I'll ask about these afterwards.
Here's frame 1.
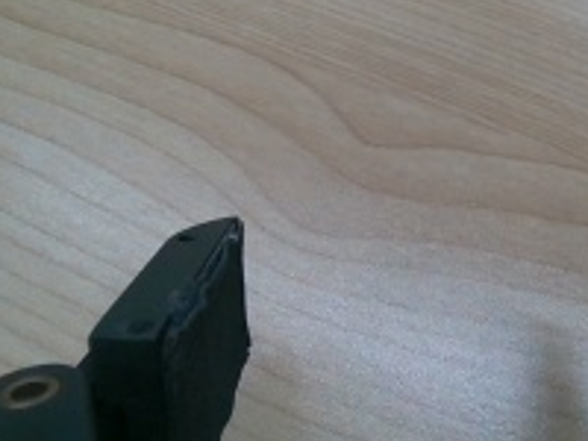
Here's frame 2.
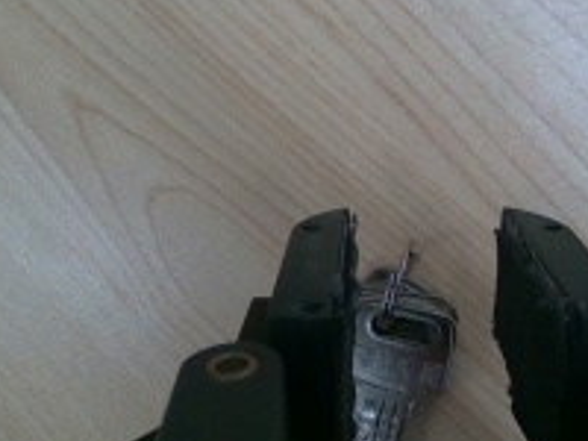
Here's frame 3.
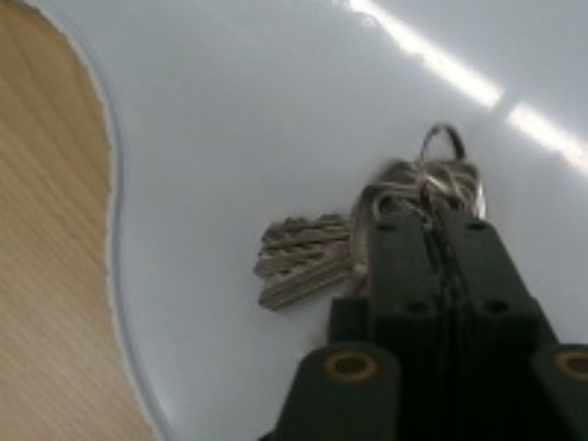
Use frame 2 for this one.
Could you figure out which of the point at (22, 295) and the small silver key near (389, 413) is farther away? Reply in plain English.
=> The point at (22, 295) sits farther back.
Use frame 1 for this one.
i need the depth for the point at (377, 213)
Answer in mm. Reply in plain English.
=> That's 136 mm.
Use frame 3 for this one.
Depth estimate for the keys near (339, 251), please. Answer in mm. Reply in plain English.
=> Looks like 150 mm.
